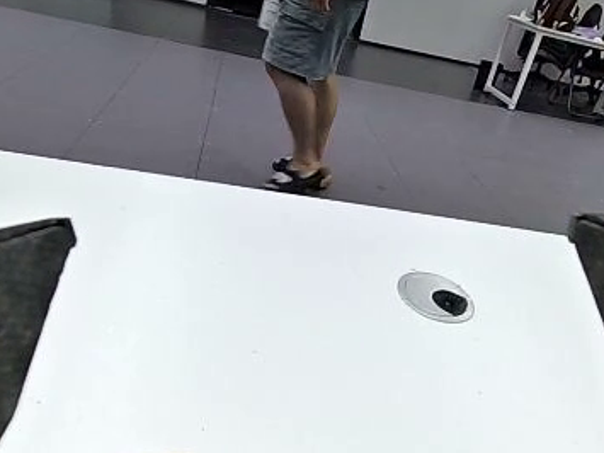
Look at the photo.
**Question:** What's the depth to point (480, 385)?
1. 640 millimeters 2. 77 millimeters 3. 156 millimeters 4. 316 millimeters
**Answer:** 4

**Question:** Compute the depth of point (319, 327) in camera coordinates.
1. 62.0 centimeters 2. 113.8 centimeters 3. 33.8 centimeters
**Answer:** 3

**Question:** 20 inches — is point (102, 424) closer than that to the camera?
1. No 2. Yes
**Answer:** 2

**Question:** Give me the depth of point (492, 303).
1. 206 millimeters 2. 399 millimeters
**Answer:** 2

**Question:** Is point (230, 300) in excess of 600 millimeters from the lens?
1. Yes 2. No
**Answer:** 2

